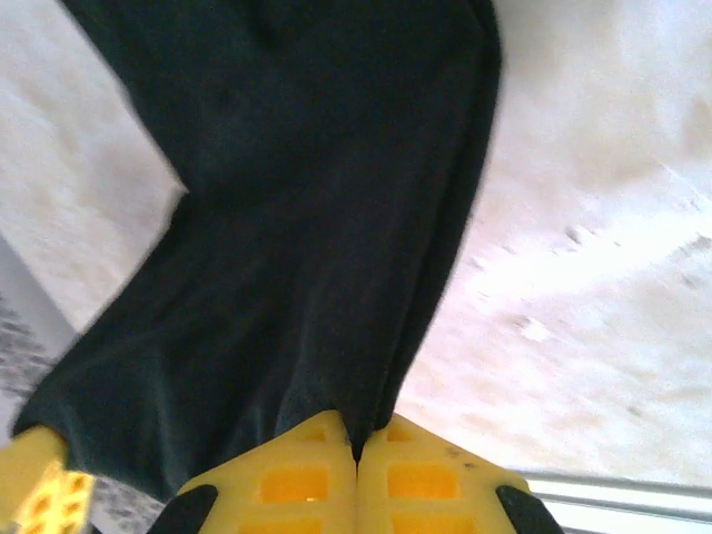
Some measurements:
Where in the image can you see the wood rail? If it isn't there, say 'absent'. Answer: absent
